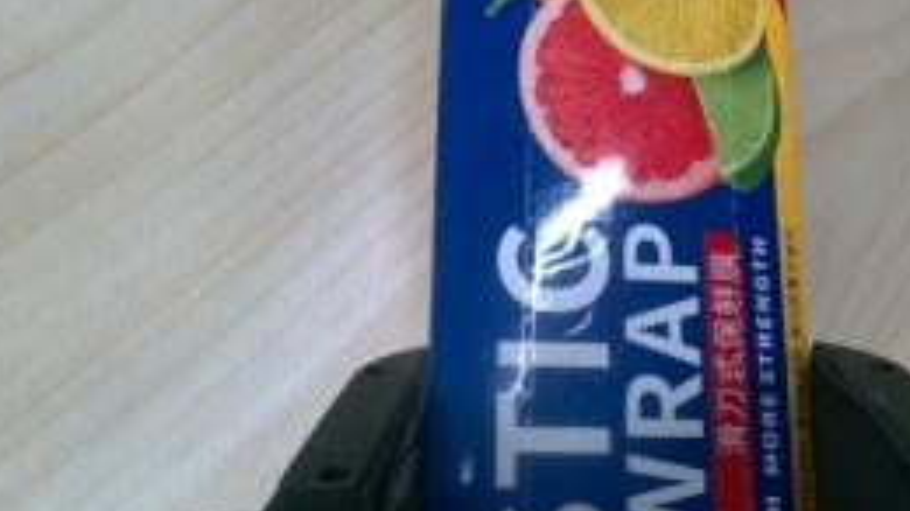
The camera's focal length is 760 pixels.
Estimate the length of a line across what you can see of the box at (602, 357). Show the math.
Physical size ≈ 4.3 cm
Edges: (432, 357), (803, 357)
Size in the image = 803 - 432 = 371 px
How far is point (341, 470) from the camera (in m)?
0.072
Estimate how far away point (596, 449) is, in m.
0.083
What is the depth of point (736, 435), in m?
0.085
